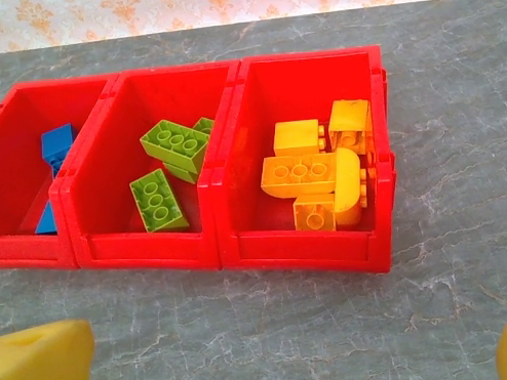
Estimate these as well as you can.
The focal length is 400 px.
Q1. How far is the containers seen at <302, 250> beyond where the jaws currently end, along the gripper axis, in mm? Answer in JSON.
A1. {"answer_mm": 164}

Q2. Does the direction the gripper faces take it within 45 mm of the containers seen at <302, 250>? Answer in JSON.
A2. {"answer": false}

